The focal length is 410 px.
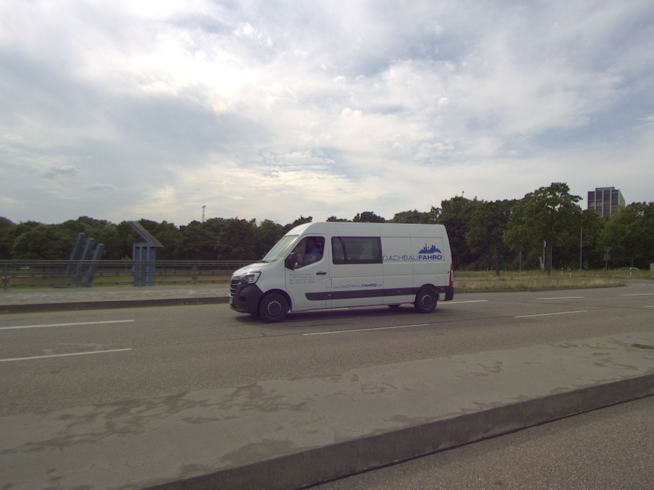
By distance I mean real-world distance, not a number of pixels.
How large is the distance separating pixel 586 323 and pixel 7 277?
18.7 m

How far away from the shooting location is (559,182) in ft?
151

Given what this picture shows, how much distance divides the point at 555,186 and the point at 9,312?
49530 millimetres

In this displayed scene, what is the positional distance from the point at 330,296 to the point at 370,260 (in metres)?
1.40

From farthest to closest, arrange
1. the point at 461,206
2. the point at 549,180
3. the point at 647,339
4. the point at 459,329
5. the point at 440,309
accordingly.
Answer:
the point at 461,206 > the point at 549,180 > the point at 440,309 > the point at 459,329 > the point at 647,339

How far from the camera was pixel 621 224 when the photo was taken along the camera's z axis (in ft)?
228

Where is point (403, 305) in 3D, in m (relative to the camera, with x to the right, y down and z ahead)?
(2.32, 1.75, 12.18)

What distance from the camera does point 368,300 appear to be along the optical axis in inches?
416

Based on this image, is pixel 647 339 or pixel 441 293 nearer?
pixel 647 339

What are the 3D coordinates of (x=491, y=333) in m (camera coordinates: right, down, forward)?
(3.10, 1.60, 7.49)

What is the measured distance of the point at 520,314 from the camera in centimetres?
1019

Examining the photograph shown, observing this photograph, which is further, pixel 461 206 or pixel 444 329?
pixel 461 206

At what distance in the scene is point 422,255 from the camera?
11.2m

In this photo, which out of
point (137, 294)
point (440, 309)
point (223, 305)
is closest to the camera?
point (440, 309)

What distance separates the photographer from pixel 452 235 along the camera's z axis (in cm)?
1174

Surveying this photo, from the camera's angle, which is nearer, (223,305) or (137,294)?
(223,305)

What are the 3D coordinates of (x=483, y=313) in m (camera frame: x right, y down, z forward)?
(4.15, 1.74, 10.57)

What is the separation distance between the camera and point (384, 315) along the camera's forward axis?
33.8 feet

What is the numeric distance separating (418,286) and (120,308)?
8.51 meters

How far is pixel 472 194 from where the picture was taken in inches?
2662

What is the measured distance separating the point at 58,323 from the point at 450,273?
9.81 metres

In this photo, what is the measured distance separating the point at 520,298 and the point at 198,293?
11360 millimetres

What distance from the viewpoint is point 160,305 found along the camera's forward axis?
13.0m
